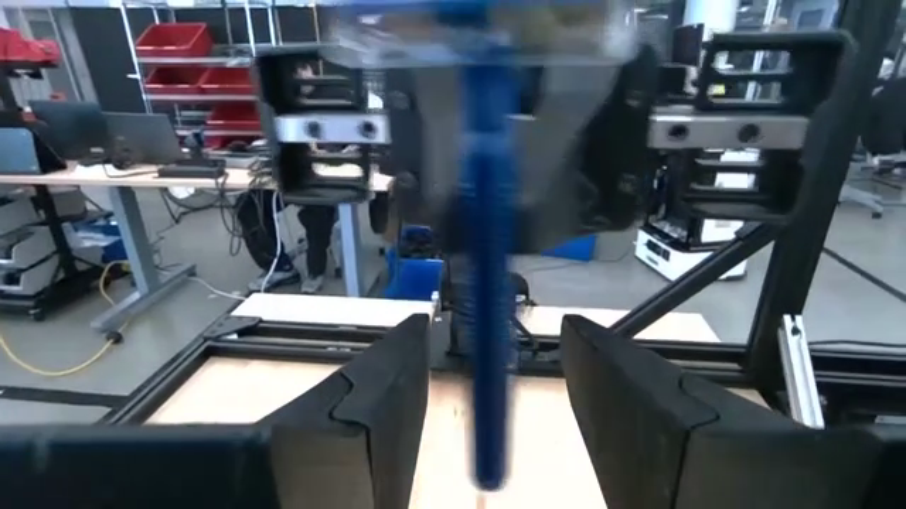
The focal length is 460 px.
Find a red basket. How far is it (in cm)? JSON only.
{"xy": [171, 40], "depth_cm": 465.8}
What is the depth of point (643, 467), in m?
0.07
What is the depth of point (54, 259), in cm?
255.1
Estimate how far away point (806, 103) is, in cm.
13.8
